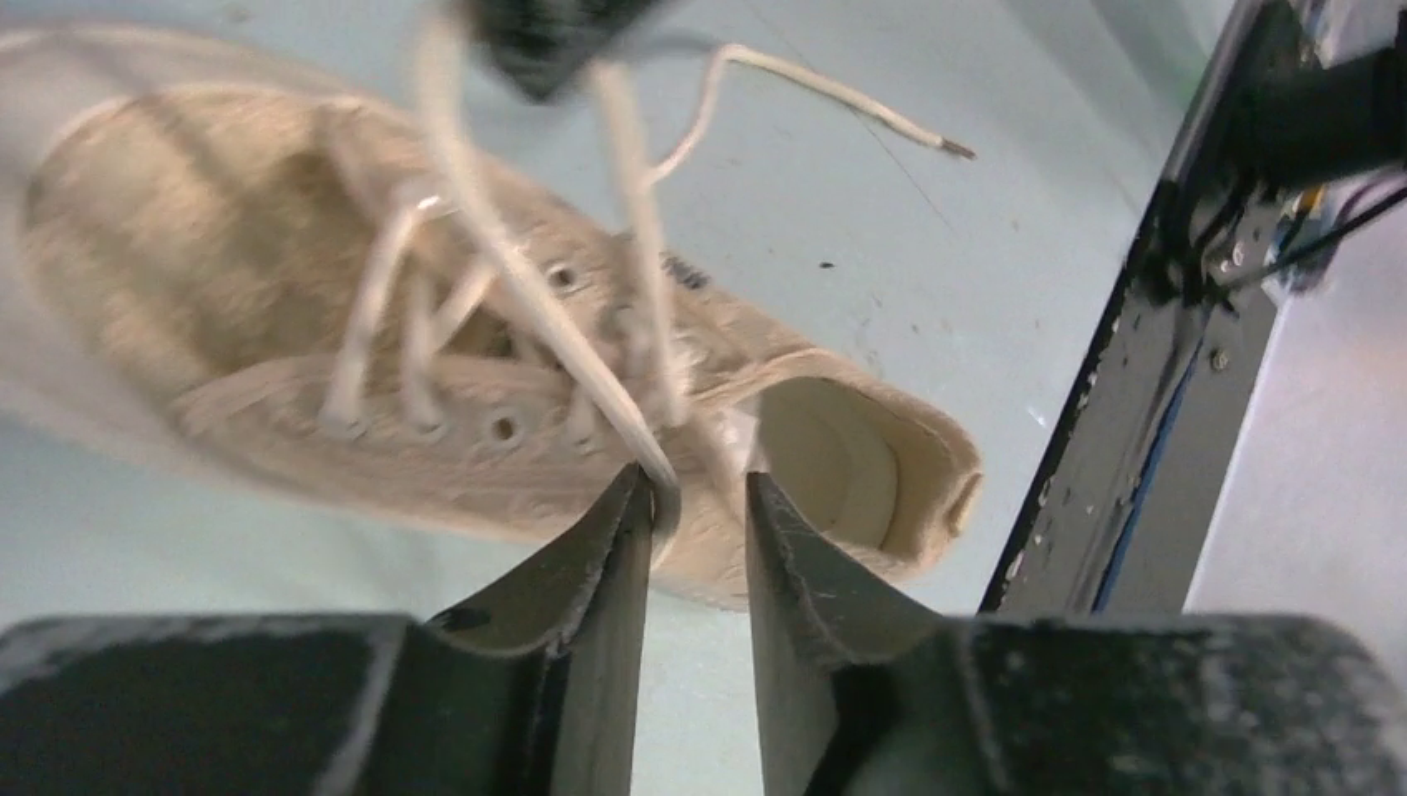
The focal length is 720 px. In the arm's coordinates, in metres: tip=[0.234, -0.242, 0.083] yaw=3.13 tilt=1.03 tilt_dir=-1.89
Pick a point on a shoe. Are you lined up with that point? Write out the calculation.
Shoe: at (236, 189)
Going straight down, the gripper lands at: (685, 483)
Gap right in the picture ≈ -0.088 m
Gap up in the picture ≈ 0.061 m
Picture right, in the arm's axes = (cos(yaw), sin(yaw)) = (cos(3.13), sin(3.13)) = (-1.000, 0.012)
Picture up, in the arm's axes = (-sin(yaw), cos(yaw)) = (-0.012, -1.000)
Move = gap right × picture right + gap up × picture up = -0.088 × (-1.000, 0.012) + 0.061 × (-0.012, -1.000) = (0.087, -0.062) m
New position = tip + move = (0.234, -0.242) + (0.087, -0.062) = (0.321, -0.304) m
Length of the move = √(0.087² + (-0.062)²) = 0.107 m
Lined up (within 0.02 m)? 0.107 ≥ 0.02, so no
